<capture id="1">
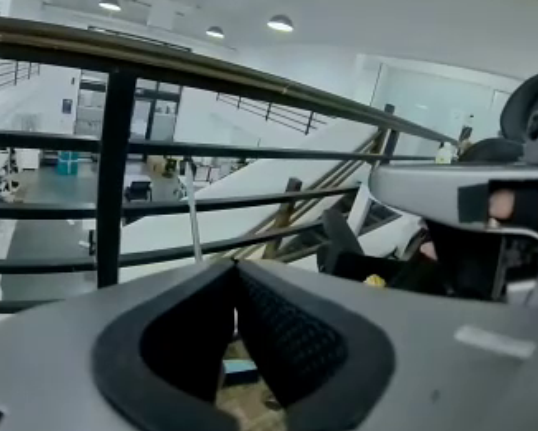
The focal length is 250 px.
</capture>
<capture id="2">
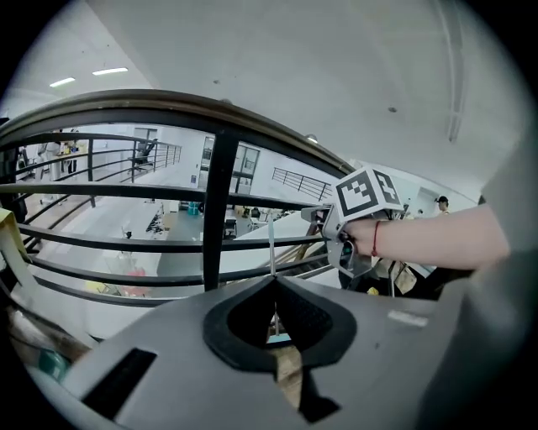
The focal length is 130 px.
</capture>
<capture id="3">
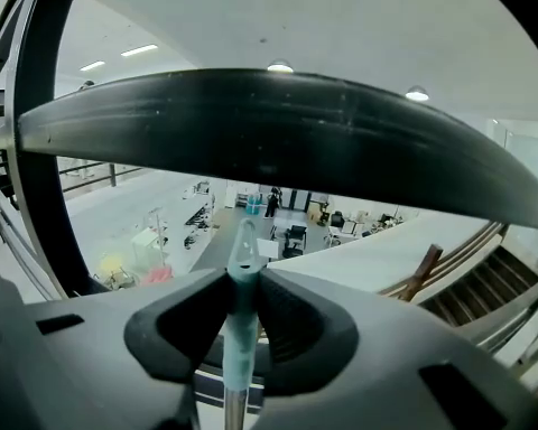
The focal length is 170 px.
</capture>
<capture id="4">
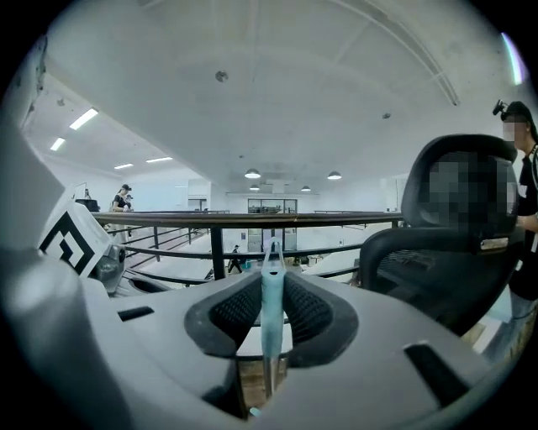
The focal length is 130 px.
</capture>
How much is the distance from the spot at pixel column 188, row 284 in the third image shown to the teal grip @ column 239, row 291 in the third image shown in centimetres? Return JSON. {"estimate_cm": 3}
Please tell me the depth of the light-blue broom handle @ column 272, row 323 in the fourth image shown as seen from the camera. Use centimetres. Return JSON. {"estimate_cm": 10}
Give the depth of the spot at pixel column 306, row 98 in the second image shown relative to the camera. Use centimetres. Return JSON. {"estimate_cm": 266}
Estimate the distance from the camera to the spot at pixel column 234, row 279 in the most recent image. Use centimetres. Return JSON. {"estimate_cm": 9}
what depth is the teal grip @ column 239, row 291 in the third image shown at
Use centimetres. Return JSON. {"estimate_cm": 10}
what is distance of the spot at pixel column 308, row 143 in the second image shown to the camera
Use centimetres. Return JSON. {"estimate_cm": 36}
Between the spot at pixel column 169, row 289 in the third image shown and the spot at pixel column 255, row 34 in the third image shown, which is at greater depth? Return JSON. {"estimate": "spot at pixel column 255, row 34 in the third image shown"}
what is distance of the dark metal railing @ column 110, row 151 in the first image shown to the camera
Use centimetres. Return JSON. {"estimate_cm": 46}
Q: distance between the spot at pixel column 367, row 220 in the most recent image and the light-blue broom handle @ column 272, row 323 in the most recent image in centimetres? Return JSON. {"estimate_cm": 97}
